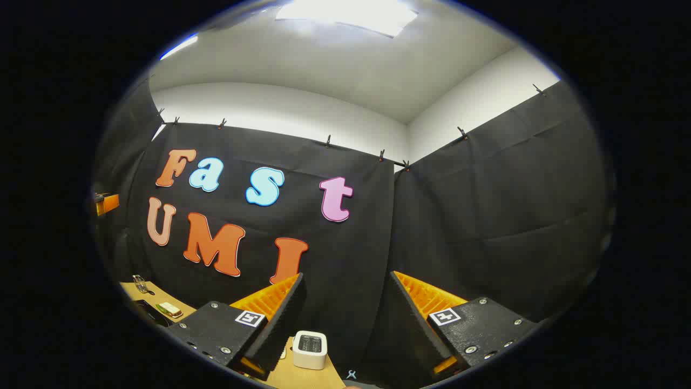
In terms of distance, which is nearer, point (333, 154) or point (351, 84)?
point (333, 154)

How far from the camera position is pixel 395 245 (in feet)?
3.275

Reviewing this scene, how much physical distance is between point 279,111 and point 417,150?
2.098 metres

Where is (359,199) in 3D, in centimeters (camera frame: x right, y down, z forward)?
(7.9, 0.7, 103.6)

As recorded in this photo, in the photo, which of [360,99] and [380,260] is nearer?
[380,260]

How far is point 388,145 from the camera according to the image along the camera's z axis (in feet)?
8.458

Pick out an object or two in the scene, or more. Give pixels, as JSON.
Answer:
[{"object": "wooden table", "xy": [132, 292]}, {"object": "white box", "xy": [309, 349]}, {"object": "dark flat slab", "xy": [147, 312]}]

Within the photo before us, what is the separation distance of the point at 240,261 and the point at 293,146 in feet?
2.839

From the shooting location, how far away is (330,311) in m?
0.724

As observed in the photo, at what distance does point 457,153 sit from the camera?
78.1cm

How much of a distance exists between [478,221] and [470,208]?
81 millimetres

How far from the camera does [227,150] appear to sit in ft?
2.975

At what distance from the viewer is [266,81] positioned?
6.600ft

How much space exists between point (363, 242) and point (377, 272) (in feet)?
0.684

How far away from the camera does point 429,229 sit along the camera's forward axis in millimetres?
804

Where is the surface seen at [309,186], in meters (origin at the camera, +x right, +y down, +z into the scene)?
(-0.213, -0.077, 0.969)

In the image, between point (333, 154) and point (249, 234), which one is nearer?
point (249, 234)

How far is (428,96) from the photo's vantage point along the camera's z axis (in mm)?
2060
